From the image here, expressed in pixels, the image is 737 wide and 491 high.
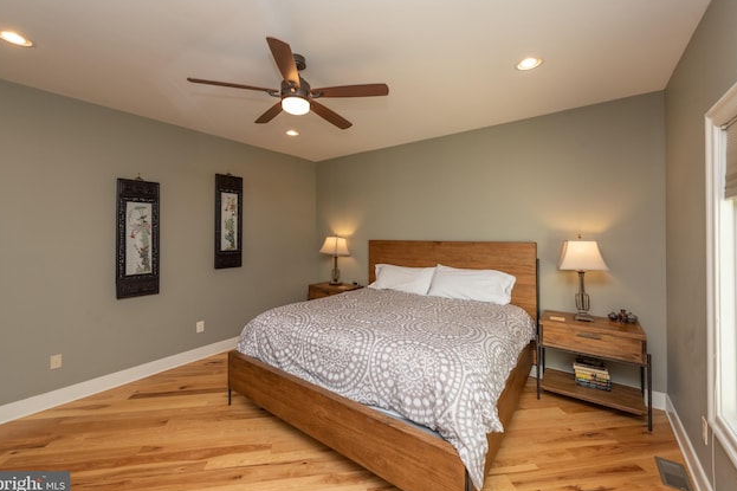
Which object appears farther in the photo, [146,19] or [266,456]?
[266,456]

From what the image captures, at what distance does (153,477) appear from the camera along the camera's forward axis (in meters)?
1.80

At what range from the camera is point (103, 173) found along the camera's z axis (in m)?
2.81

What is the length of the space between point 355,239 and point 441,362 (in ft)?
9.99

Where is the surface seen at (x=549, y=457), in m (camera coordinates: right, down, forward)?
(1.13, 1.32, 1.96)

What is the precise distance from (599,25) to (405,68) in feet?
3.65

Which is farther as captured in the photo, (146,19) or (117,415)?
(117,415)

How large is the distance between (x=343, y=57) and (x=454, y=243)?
2.19 meters

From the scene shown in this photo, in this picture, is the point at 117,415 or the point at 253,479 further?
the point at 117,415

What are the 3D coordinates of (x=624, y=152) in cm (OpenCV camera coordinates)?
(215, -79, 265)

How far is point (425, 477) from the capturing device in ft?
4.90

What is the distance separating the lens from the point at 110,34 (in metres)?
1.81

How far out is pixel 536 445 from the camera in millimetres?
2068

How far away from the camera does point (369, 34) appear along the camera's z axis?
71.5 inches

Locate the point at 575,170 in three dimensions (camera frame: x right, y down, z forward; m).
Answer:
(1.89, -0.68, 2.86)

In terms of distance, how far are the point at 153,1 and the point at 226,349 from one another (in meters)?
3.42

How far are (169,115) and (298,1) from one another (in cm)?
216

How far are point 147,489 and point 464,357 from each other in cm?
188

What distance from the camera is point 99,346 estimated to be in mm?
2812

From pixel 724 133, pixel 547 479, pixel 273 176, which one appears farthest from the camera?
pixel 273 176

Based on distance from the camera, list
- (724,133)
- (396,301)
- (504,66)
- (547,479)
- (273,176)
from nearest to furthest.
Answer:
(724,133), (547,479), (504,66), (396,301), (273,176)

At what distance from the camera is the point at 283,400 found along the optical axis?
7.04 ft

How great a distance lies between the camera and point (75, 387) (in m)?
2.66
